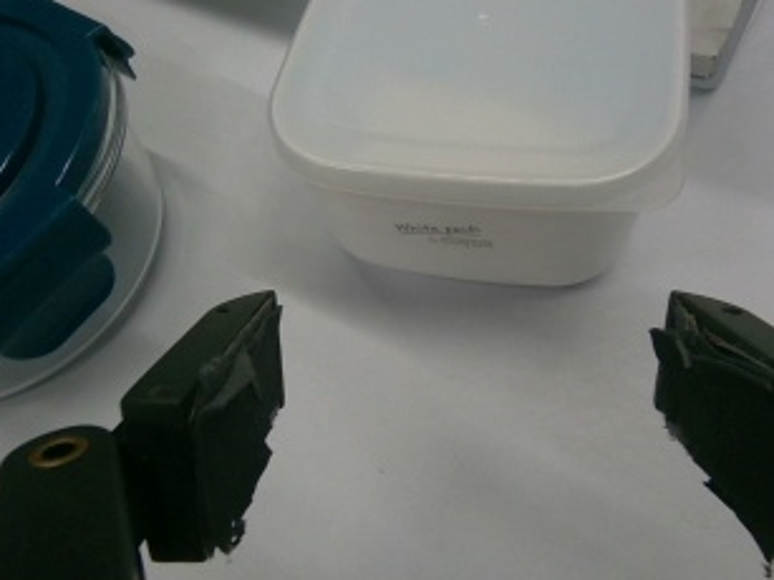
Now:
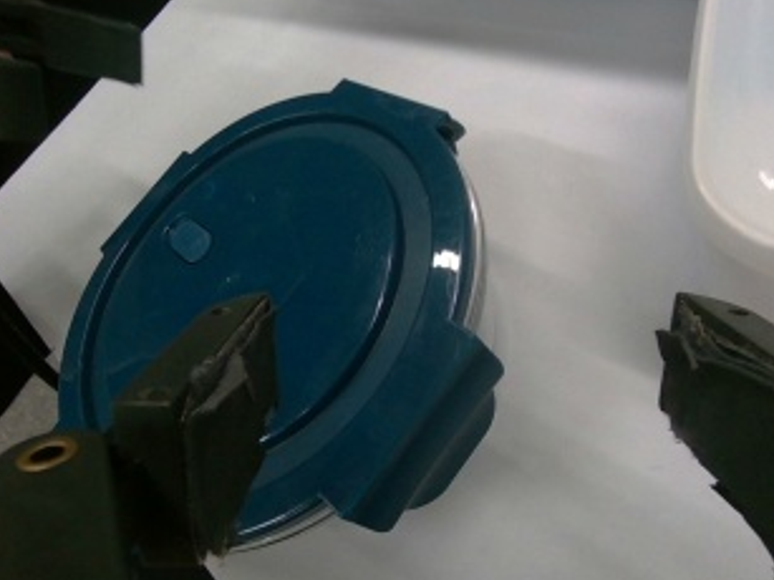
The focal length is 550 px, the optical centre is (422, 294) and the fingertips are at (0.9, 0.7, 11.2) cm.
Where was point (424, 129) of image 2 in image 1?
[81, 36]
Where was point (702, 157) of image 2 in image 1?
[281, 96]
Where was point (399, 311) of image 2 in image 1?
[20, 178]
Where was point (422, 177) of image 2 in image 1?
[68, 75]
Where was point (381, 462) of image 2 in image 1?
out of view
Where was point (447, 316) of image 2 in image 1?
[54, 181]
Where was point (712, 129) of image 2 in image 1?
[294, 76]
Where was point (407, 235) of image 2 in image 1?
[43, 124]
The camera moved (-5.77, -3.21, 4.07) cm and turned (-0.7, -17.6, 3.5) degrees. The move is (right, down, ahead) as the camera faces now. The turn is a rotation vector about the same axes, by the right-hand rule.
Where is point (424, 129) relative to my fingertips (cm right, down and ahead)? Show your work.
Same point in image 1: (81, 36)
Lens distortion: small
Corrected for the turn = (81, 36) rotated by (0.7, 17.6, -3.5) degrees = (269, 75)
Parallax in x = 269 - 424 = -155 px
Pixels from centre = 269 - 422 = -153 px
Depth = (focal length × move right - pixels from centre × move ahead) / parallax = (550 × (-5.77) - (-153) × 4.07) / (-155) = (-3173.5 - (-622.71)) / (-155) = -2550.79 / (-155) = 16.5 cm
Right of the camera = (x - centre x) × depth / focal length = (424 - 422) × 16.5 / 550 = 0.1 cm
Down from the camera = (y - centre y) × depth / focal length = (129 - 294) × 16.5 / 550 = -5.0 cm
From the fingertips = (right, down, depth) - fingertips = (0.1, -5.0, 16.5) - (0.9, 0.7, 11.2) = (-0.8, -5.7, 5.3) cm
Between the fingers? no
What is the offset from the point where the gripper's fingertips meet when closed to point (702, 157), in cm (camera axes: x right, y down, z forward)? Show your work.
Same point in image 1: (281, 96)
Lens distortion: small
Corrected for the turn = (281, 96) rotated by (0.7, 17.6, -3.5) degrees = (441, 99)
Parallax in x = 441 - 702 = -261 px
Pixels from centre = 441 - 422 = 19 px
Depth = (focal length × move right - pixels from centre × move ahead) / parallax = (550 × (-5.77) - 19 × 4.07) / (-261) = (-3173.5 - 77.33) / (-261) = -3250.83 / (-261) = 12.5 cm
Right of the camera = (x - centre x) × depth / focal length = (702 - 422) × 12.5 / 550 = 6.4 cm
Down from the camera = (y - centre y) × depth / focal length = (157 - 294) × 12.5 / 550 = -3.1 cm
From the fingertips = (right, down, depth) - fingertips = (6.4, -3.1, 12.5) - (0.9, 0.7, 11.2) = (5.5, -3.8, 1.3) cm
Between the fingers? no
